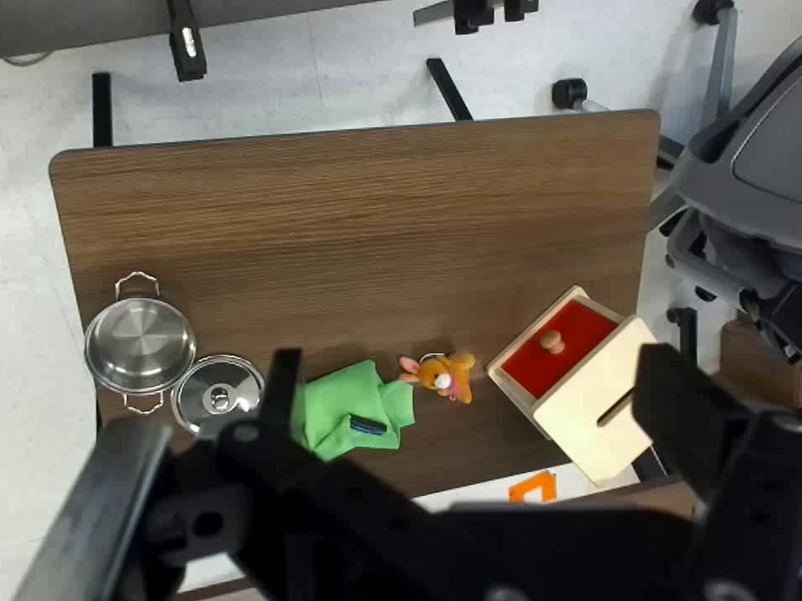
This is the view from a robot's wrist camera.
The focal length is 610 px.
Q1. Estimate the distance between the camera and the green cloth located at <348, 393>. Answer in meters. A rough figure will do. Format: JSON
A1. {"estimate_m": 0.66}

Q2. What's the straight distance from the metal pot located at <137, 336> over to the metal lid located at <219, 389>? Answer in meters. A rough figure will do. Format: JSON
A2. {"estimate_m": 0.10}

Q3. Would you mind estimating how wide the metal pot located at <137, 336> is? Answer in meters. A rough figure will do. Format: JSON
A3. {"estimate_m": 0.10}

